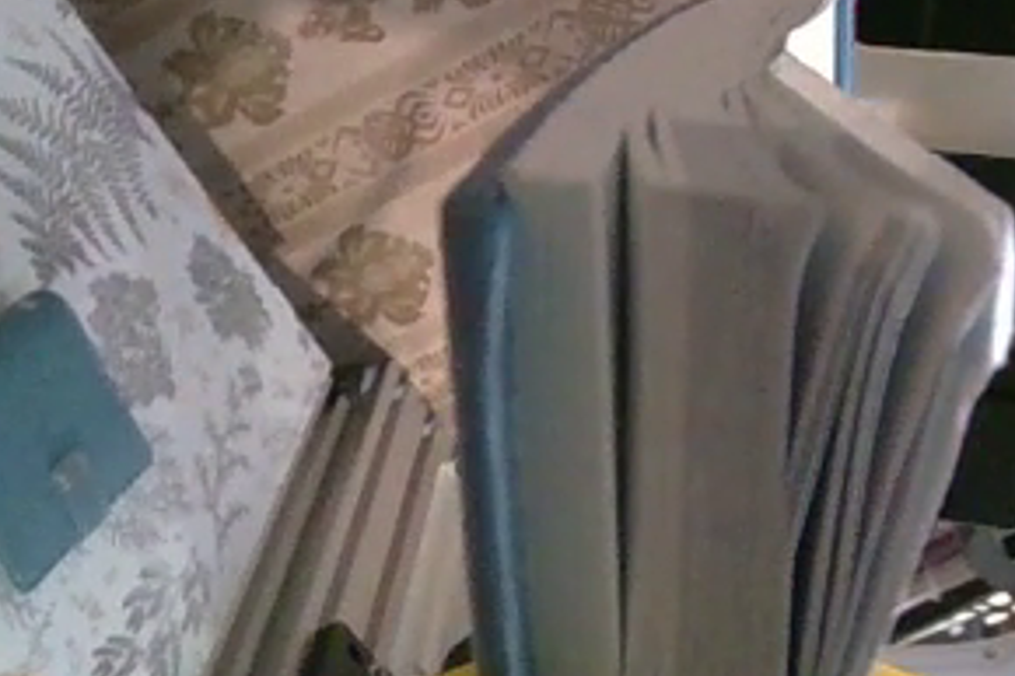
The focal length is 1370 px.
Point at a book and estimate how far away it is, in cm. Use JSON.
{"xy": [729, 299], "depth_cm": 5.8}
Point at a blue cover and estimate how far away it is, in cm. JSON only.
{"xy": [12, 446], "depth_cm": 45.3}
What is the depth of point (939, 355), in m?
0.059
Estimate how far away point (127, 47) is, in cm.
72.0
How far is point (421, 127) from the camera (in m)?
0.738
